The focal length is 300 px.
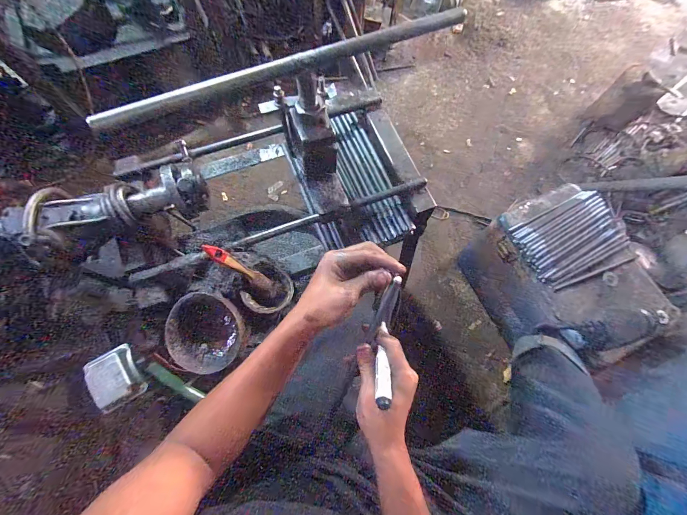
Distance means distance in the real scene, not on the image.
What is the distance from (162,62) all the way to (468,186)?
148.4 centimetres

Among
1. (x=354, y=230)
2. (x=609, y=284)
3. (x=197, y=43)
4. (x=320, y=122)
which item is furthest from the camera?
(x=197, y=43)

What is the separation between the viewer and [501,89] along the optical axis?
1642 millimetres

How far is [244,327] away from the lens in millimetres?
509

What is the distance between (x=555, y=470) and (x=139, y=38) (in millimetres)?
1857

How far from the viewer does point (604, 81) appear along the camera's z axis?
1645mm

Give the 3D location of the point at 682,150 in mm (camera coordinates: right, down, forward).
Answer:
(1511, -476, 1336)

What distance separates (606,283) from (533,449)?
59.7 centimetres

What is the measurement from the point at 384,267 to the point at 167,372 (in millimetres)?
444

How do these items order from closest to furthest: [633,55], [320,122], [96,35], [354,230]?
[320,122] < [354,230] < [96,35] < [633,55]

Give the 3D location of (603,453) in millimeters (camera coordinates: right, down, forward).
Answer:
(439, 332, 506)

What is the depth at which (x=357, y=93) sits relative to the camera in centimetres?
62.9

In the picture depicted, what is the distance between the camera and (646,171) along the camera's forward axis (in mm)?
1400

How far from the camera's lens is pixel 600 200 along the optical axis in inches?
36.33

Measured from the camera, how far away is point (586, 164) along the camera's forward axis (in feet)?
5.030

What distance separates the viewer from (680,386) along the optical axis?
85.6 cm

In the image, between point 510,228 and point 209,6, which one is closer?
point 510,228

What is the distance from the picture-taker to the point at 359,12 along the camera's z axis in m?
1.407

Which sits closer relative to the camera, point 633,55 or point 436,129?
point 436,129

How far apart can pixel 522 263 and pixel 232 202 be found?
3.837ft

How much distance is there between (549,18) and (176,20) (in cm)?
217.1

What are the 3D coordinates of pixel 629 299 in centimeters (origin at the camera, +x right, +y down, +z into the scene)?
(82.5, 12.0, 86.5)

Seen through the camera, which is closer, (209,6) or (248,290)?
(248,290)
